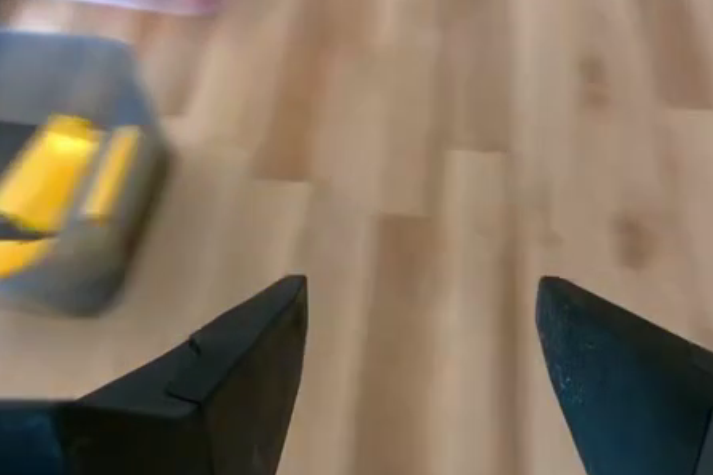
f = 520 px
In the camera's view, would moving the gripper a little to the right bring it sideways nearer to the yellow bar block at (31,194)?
no

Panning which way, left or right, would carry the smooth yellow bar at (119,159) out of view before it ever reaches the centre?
right

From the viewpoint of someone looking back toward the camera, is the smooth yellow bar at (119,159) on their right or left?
right

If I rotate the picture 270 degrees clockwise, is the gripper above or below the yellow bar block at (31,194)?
above

